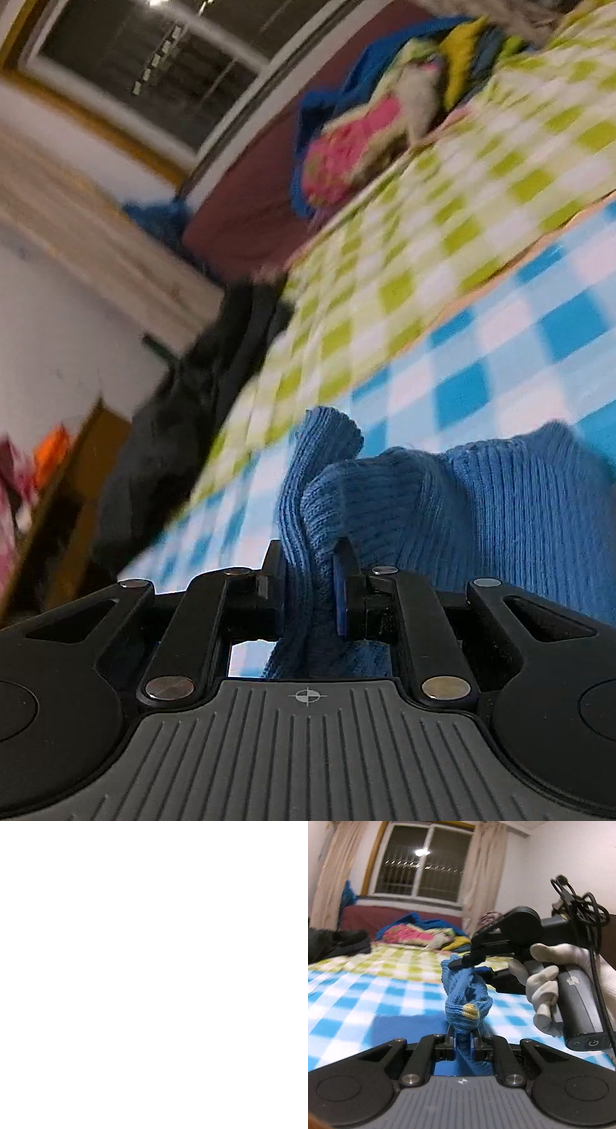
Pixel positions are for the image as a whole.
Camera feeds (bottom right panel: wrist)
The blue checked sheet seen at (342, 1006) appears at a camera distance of 13 inches.
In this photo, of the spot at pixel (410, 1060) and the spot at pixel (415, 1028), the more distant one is the spot at pixel (415, 1028).
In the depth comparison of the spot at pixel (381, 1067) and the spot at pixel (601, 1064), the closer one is the spot at pixel (381, 1067).
